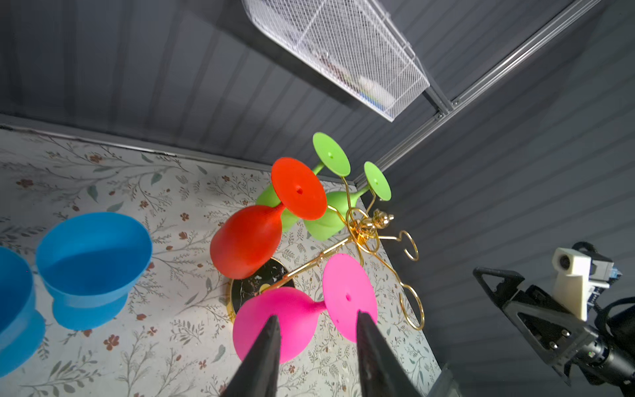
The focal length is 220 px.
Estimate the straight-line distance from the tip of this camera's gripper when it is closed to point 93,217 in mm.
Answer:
276

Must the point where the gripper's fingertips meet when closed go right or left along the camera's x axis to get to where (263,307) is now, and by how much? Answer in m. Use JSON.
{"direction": "left", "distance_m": 0.062}

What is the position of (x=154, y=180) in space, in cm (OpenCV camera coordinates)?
(-33.4, -3.6, 45.5)

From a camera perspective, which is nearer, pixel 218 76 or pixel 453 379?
pixel 218 76

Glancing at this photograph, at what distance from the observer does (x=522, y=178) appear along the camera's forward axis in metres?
0.677

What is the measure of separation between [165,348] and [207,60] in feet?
1.512

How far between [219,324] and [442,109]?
2.894 feet

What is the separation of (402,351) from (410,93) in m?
0.677

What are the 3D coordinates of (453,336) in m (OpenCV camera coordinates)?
(0.477, 0.454, 0.782)

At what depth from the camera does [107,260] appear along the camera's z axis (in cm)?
27.9

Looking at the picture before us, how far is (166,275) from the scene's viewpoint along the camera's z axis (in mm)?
387

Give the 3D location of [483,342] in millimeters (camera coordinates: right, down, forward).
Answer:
(538, 436, 722)

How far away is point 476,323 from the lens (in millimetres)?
737

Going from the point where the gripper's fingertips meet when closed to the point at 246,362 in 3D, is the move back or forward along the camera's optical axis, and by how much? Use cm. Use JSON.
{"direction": "back", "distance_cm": 2.7}

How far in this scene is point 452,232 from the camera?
800 mm

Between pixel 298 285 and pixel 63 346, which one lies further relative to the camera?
pixel 298 285

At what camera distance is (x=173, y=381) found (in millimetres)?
328

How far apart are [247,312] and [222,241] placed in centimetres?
9.0

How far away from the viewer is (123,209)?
1.296 ft

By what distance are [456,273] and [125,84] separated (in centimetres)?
101.9

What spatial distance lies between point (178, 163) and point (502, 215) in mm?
933

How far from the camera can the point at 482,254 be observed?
2.418 ft

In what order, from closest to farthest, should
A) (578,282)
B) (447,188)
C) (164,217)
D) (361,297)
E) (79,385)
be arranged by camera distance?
(361,297) → (79,385) → (578,282) → (164,217) → (447,188)

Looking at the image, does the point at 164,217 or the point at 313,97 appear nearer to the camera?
the point at 164,217

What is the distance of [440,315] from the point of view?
0.814 m

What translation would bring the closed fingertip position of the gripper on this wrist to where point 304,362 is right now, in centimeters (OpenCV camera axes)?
(-2.7, 27.1, 37.5)

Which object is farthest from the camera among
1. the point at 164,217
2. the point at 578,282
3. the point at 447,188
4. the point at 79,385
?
the point at 447,188
